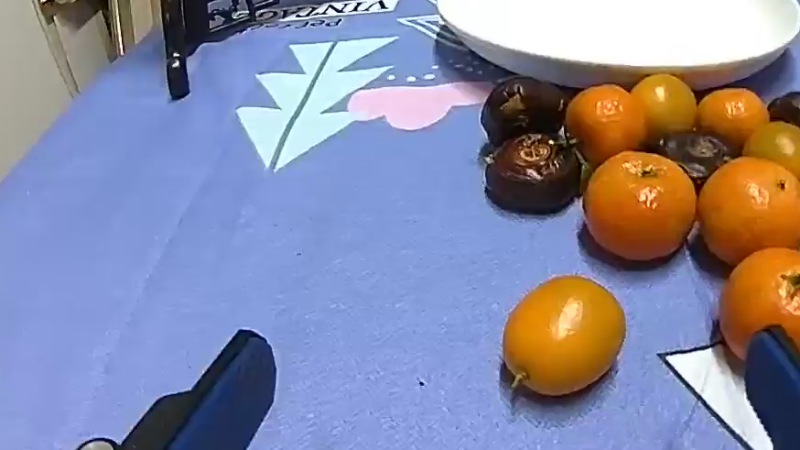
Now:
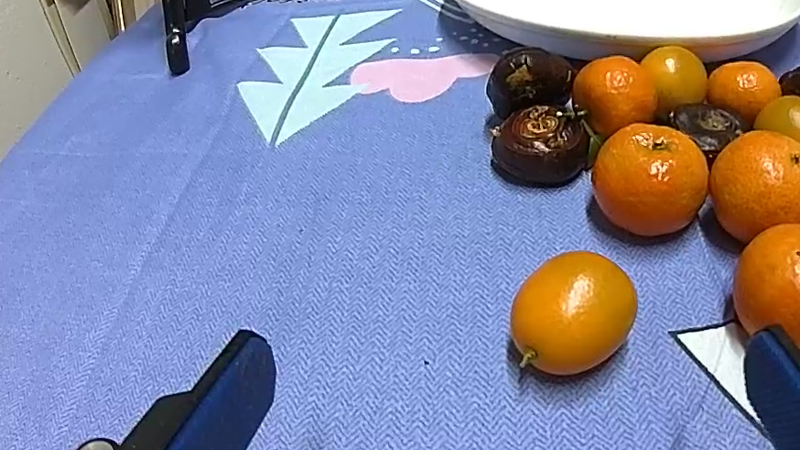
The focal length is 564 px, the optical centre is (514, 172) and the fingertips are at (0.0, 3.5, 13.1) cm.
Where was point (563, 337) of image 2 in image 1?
[554, 358]
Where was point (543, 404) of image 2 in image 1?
[534, 423]
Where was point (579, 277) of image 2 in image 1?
[570, 300]
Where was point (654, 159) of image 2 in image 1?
[642, 186]
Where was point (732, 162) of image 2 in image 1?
[720, 188]
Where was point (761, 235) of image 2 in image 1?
[747, 258]
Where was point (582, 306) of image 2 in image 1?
[572, 328]
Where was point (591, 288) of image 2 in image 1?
[581, 311]
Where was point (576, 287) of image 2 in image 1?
[566, 310]
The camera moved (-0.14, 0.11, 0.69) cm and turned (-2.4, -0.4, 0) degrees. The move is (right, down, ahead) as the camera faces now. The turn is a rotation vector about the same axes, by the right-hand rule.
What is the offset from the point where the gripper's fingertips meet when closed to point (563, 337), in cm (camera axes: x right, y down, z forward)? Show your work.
Match in image 1: (554, 358)
Lens distortion: small
Without the rotation = (554, 358) rotated by (2.4, 0.4, 0) degrees = (557, 332)
Disparity in x = 557 - 563 = -6 px, too small to triangulate
Depth by eye ~ 15.7 cm
Right of the camera = (x - centre x) * depth / focal length = (563 - 514) * 15.7 / 564 = 1.4 cm
Down from the camera = (y - centre y) * depth / focal length = (337 - 172) * 15.7 / 564 = 4.6 cm
From the fingertips = (right, down, depth) - fingertips = (1.4, 4.6, 15.7) - (0.0, 3.5, 13.1) = (1.4, 1.1, 2.6) cm
Between the fingers? no
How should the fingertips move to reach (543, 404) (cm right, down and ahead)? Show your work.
Match in image 1: (534, 423)
Lens distortion: too large to triangulate
Depth by eye ~ 16.5 cm
Right of the camera ~ 0.9 cm
Down from the camera ~ 7.2 cm
From the fingertips = (right, down, depth) - fingertips = (0.9, 7.2, 16.5) - (0.0, 3.5, 13.1) = (0.9, 3.7, 3.4) cm
Between the fingers? no
